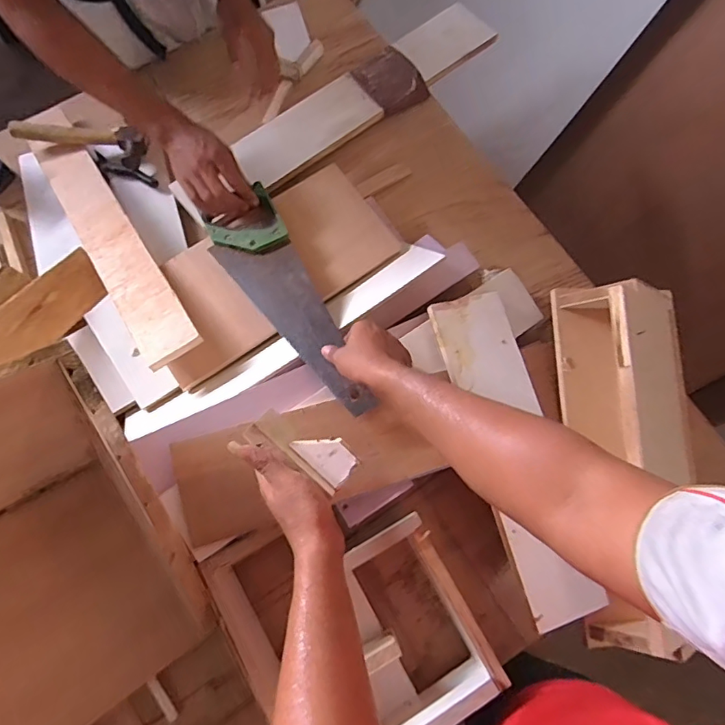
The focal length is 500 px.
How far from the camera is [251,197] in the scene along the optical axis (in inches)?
30.18

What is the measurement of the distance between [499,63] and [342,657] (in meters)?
1.56

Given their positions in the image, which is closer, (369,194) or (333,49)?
(369,194)

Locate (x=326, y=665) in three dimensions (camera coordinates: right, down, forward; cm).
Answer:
(-2.7, 23.2, 38.4)

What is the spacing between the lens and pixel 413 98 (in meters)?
0.92

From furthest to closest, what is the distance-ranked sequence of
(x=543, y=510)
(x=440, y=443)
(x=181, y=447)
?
(x=181, y=447) → (x=440, y=443) → (x=543, y=510)

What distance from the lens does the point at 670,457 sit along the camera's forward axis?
24.96 inches

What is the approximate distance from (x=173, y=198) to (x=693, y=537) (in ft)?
2.86

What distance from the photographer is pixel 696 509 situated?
1.029ft

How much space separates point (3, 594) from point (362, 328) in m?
0.53

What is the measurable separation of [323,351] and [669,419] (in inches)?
18.10

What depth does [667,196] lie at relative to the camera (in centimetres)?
129.5

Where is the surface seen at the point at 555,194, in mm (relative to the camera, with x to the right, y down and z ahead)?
(557, -486, 1453)

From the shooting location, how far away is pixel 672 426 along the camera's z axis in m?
0.65

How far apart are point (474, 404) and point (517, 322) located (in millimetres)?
286

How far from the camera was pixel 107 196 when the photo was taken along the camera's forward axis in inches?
32.37

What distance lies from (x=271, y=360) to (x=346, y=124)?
0.49m

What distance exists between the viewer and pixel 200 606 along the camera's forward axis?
1.911 ft

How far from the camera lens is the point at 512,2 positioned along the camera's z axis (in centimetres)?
134.0

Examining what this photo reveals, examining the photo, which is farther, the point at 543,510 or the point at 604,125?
the point at 604,125

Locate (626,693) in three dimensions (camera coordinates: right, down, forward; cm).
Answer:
(33.9, 42.5, 64.6)

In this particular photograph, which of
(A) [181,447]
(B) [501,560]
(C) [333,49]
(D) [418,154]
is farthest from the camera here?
(C) [333,49]

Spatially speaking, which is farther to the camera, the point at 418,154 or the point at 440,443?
the point at 418,154
